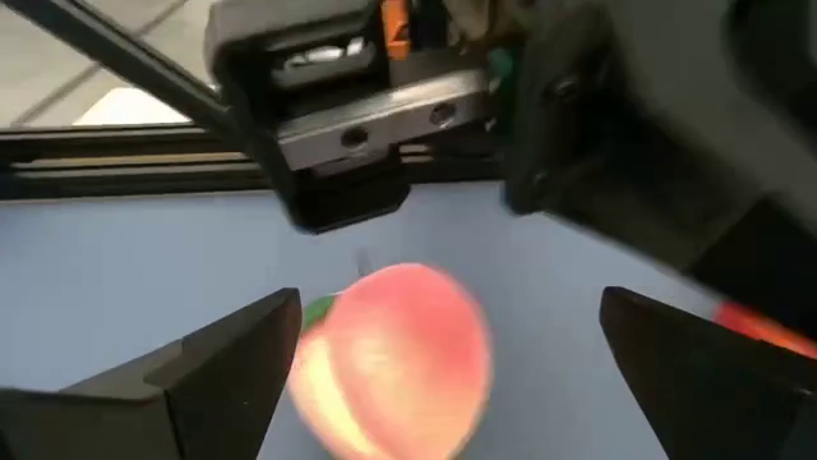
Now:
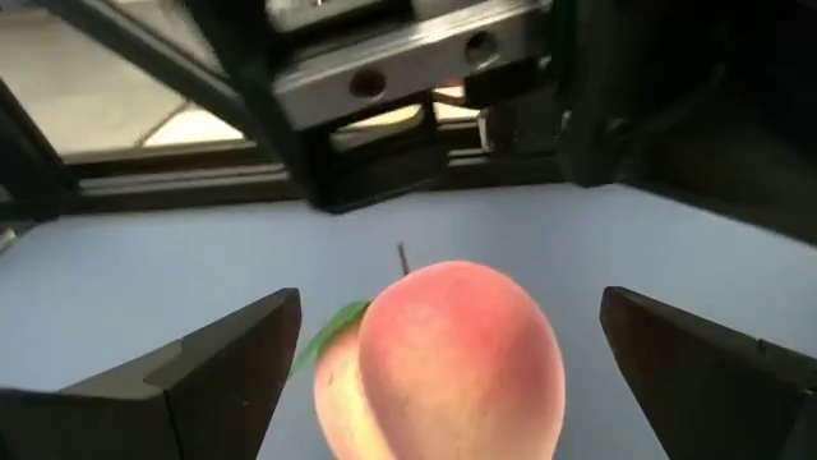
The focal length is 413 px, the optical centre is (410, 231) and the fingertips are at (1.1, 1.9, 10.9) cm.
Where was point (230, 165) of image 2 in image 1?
[178, 151]
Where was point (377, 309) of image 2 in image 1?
[346, 307]
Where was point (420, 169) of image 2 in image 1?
[388, 195]
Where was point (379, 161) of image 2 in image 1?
[355, 188]
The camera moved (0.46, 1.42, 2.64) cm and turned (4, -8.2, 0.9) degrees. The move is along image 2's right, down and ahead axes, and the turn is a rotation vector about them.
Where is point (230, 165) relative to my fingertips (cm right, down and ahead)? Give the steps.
In image 1: (178, 151)
Lens distortion: small
Without the rotation = (178, 151) rotated by (-4, 8.2, -0.9) degrees = (251, 188)
Disparity in y = 188 - 165 = 23 px
Pixels from centre = 188 - 231 = -43 px
Depth = (focal length * move down - pixels from centre * move ahead) / disparity = (413 * 1.42 - (-43) * 2.64) / 23 = (586.46 - (-113.52)) / 23 = 699.98 / 23 = 30.4 cm
Right of the camera = (x - centre x) * depth / focal length = (230 - 410) * 30.4 / 413 = -13.2 cm
Down from the camera = (y - centre y) * depth / focal length = (165 - 231) * 30.4 / 413 = -4.9 cm
Offset = (right, down, depth) - fingertips = (-13.2, -4.9, 30.4) - (1.1, 1.9, 10.9) = (-14.3, -6.8, 19.5) cm
Between the fingers? no
